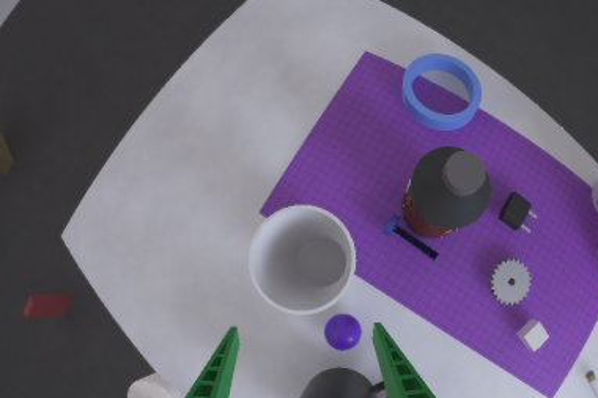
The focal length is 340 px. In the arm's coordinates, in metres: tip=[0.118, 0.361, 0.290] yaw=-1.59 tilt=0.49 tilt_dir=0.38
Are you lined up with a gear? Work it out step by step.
Gear: pixel (515, 279)
Going straight down, the gripper lands at: (341, 299)
Offset right in the image ≈ 0.197 m
Offset up in the image ≈ 0.012 m
Image right, in the arm's axes = (cos(yaw), sin(yaw)) = (cos(-1.59), sin(-1.59)) = (-0.019, -1.000)
Image up, in the arm's axes = (-sin(yaw), cos(yaw)) = (1.000, -0.019)
Move = offset right × image right + offset up × image up = 0.197 × (-0.019, -1.000) + 0.012 × (1.000, -0.019) = (0.008, -0.197) m
Goal = tip + move = (0.118, 0.361) + (0.008, -0.197) = (0.126, 0.164) m
Distance to move = √(0.008² + (-0.197)²) = 0.197 m
Lined up (within 0.02 m)? 0.197 ≥ 0.02, so no
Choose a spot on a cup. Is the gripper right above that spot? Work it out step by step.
Cup: pixel (302, 260)
Going straight down, the gripper lands at: (341, 299)
Offset right in the image ≈ -0.041 m
Offset up in the image ≈ 0.045 m
Image right, in the arm's axes = (cos(yaw), sin(yaw)) = (cos(-1.59), sin(-1.59)) = (-0.019, -1.000)
Image up, in the arm's axes = (-sin(yaw), cos(yaw)) = (1.000, -0.019)
Move = offset right × image right + offset up × image up = -0.041 × (-0.019, -1.000) + 0.045 × (1.000, -0.019) = (0.046, 0.040) m
Goal = tip + move = (0.118, 0.361) + (0.046, 0.040) = (0.164, 0.401) m
Distance to move = √(0.046² + 0.040²) = 0.061 m
Lined up (within 0.02 m)? 0.061 ≥ 0.02, so no
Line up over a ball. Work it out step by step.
Ball: pixel (342, 332)
Going straight down, the gripper lands at: (341, 299)
Offset right in the image ≈ 0.004 m
Offset up in the image ≈ -0.030 m
Image right, in the arm's axes = (cos(yaw), sin(yaw)) = (cos(-1.59), sin(-1.59)) = (-0.019, -1.000)
Image up, in the arm's axes = (-sin(yaw), cos(yaw)) = (1.000, -0.019)
Move = offset right × image right + offset up × image up = 0.004 × (-0.019, -1.000) + (-0.030) × (1.000, -0.019) = (-0.030, -0.003) m
Goal = tip + move = (0.118, 0.361) + (-0.030, -0.003) = (0.088, 0.358) m
Distance to move = √((-0.030)² + (-0.003)²) = 0.030 m
Lined up to begin with (within 0.02 m)? 0.030 ≥ 0.02, so no
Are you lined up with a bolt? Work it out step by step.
Bolt: pixel (408, 238)
Going straight down, the gripper lands at: (341, 299)
Offset right in the image ≈ 0.076 m
Offset up in the image ≈ 0.063 m
Image right, in the arm's axes = (cos(yaw), sin(yaw)) = (cos(-1.59), sin(-1.59)) = (-0.019, -1.000)
Image up, in the arm's axes = (-sin(yaw), cos(yaw)) = (1.000, -0.019)
Move = offset right × image right + offset up × image up = 0.076 × (-0.019, -1.000) + 0.063 × (1.000, -0.019) = (0.062, -0.077) m
Goal = tip + move = (0.118, 0.361) + (0.062, -0.077) = (0.180, 0.284) m
Distance to move = √(0.062² + (-0.077)²) = 0.099 m
Lined up (within 0.02 m)? 0.099 ≥ 0.02, so no
